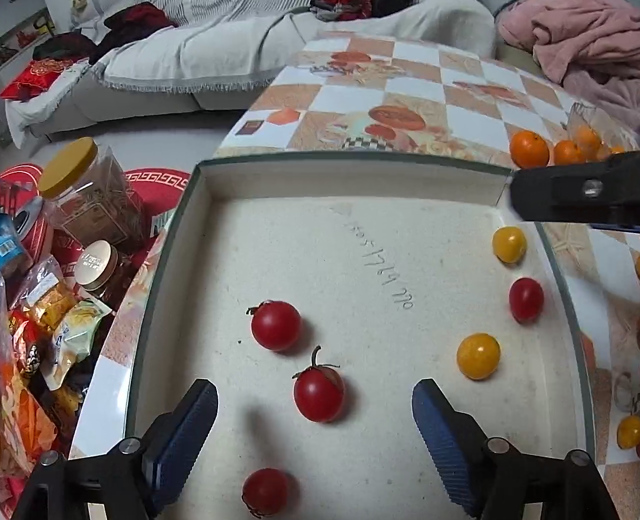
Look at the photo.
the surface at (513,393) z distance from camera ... 126 millimetres
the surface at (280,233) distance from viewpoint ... 184 millimetres
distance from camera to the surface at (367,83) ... 303 millimetres
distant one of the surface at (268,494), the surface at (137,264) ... the surface at (137,264)
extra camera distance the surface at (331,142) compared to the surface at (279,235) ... 56 millimetres
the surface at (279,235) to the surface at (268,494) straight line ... 138 millimetres
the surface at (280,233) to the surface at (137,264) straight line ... 341 millimetres
